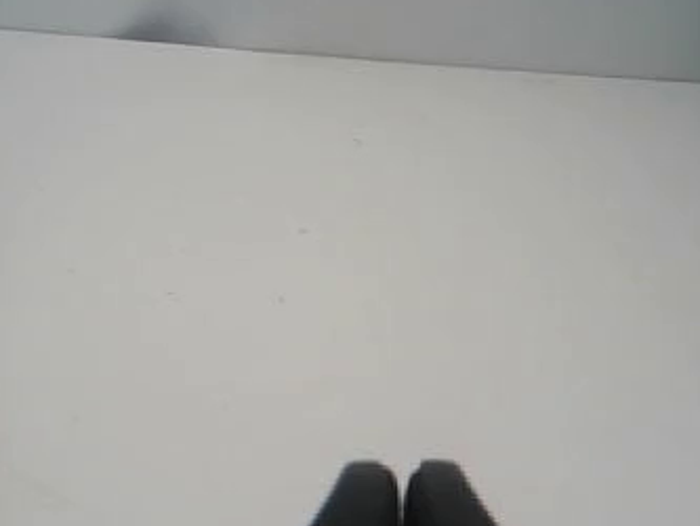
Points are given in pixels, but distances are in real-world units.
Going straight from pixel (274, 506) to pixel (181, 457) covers 0.04 m.
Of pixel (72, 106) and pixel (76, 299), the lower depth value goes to pixel (76, 299).
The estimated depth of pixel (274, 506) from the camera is 0.37 m.
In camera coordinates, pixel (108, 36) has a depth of 0.75 m.
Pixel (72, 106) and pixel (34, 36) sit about 0.12 m from each other.
